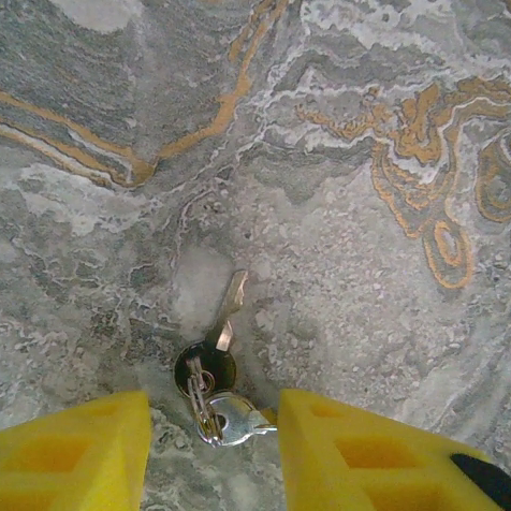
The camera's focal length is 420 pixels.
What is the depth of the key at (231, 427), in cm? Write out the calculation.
Physical size ≈ 1.3 cm
Endpoints: (214, 445), (253, 404)
Size in the image = √((253 − 214)² + (445 − 404)²) = 57 px
Depth = focal length × physical size ÷ size in the image = 420 × 1.3 ÷ 57 = 9.6 cm
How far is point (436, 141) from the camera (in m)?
0.09
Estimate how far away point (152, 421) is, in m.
0.09
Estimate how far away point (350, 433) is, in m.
0.07
